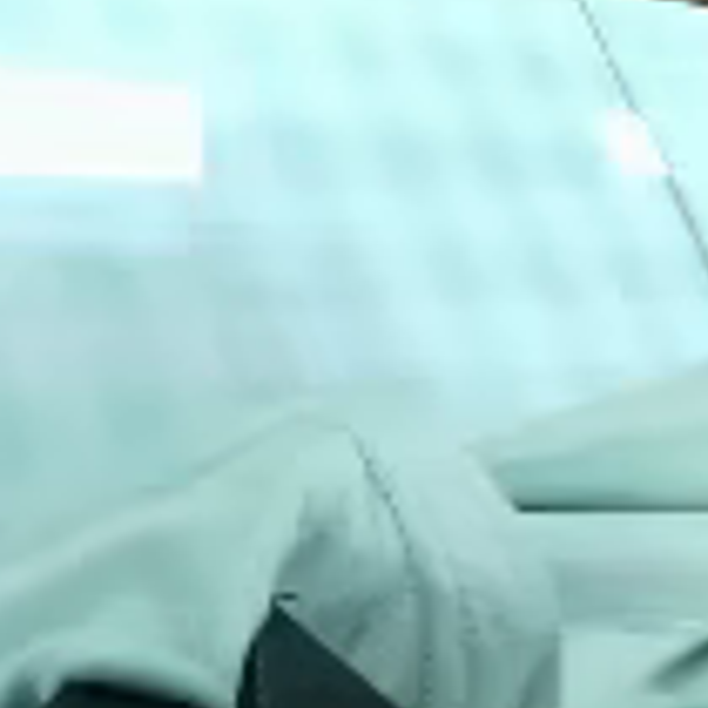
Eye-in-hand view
range delta point 596,104 minus point 414,212: 17 cm.
distant one of point 643,374, point 327,266: Point 643,374.
point 347,104 camera distance: 90 cm.
dist point 354,367 to point 104,84: 18 cm.
point 104,84 camera distance: 79 cm.
viewer distance to point 354,367: 79 cm.
